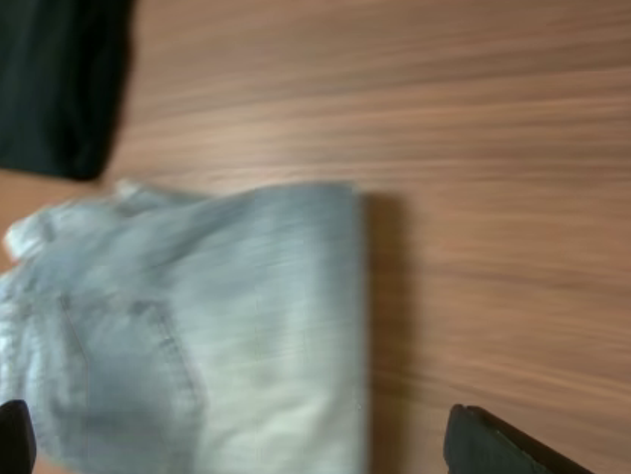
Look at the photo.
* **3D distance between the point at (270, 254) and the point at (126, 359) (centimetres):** 12.4
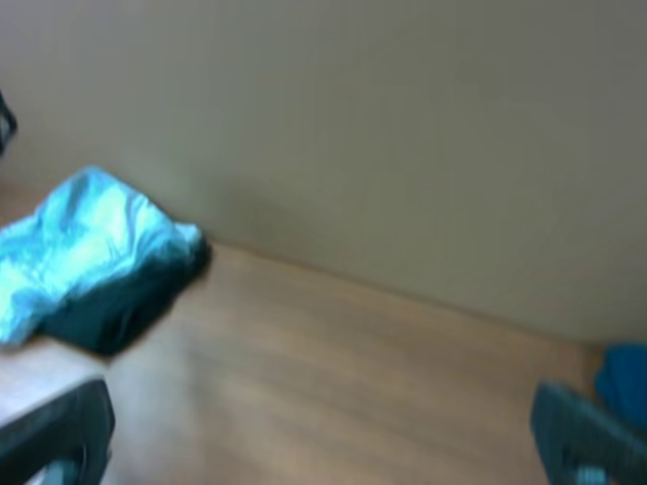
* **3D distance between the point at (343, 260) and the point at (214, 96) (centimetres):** 31.1
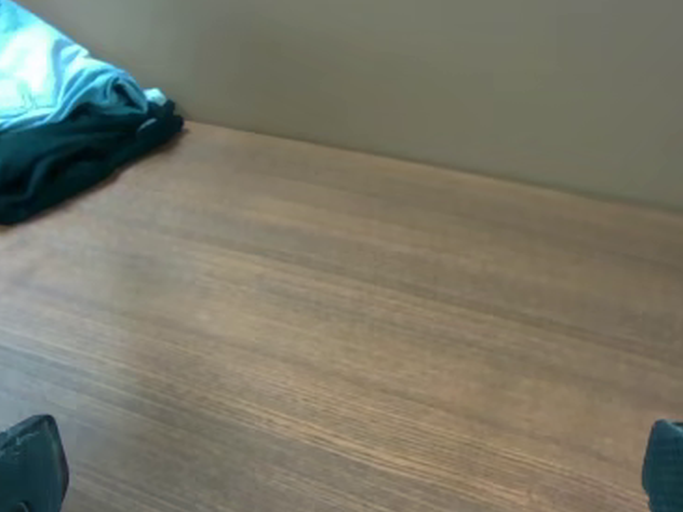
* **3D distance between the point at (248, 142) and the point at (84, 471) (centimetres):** 43.5
